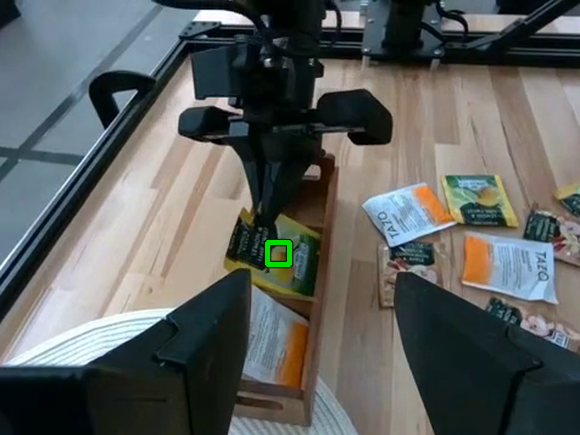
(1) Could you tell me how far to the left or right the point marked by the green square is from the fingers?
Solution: 2.5cm to the left
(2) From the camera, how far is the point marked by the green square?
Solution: 34.0cm
